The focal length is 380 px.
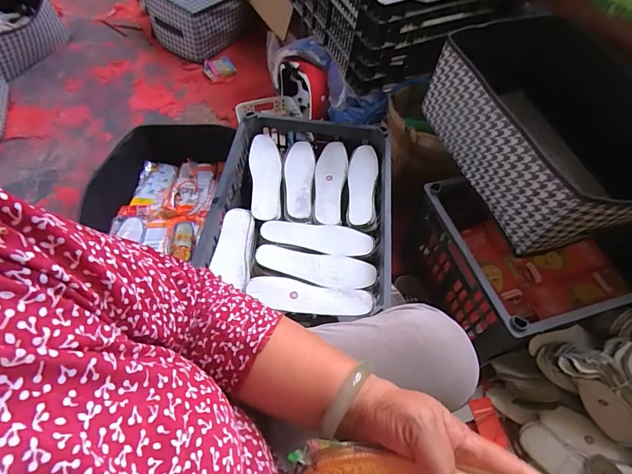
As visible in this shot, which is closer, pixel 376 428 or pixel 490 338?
pixel 376 428

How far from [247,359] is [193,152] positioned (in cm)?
83.8

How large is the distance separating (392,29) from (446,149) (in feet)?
0.91

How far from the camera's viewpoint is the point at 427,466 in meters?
0.25

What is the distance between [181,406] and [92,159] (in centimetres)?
136.2

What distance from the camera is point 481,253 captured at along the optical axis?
92.3 centimetres

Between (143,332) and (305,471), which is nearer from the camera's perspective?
(143,332)

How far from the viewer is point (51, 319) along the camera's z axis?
180 mm

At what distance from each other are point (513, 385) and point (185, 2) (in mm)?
1623

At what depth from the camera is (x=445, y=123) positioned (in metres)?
0.81

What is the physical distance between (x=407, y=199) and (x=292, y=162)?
12.24 inches

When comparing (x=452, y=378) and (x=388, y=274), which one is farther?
(x=388, y=274)

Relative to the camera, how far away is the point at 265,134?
91.2 centimetres

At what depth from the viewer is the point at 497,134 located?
65.5 cm

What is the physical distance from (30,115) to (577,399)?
178.6cm

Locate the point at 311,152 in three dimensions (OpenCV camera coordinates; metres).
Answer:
(-0.010, -0.201, 0.893)

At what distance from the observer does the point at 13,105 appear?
1304mm

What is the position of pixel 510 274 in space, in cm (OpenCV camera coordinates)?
(46.3, 8.9, 89.4)

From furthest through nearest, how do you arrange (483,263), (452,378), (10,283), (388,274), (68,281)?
(483,263), (388,274), (452,378), (68,281), (10,283)

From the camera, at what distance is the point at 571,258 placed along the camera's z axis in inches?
36.14

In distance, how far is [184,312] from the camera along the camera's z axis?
306 millimetres

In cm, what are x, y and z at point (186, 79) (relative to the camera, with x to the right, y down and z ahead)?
(-49.8, -60.7, 144.8)

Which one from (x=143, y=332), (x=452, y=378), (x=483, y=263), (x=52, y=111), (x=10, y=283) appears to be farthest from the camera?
(x=52, y=111)
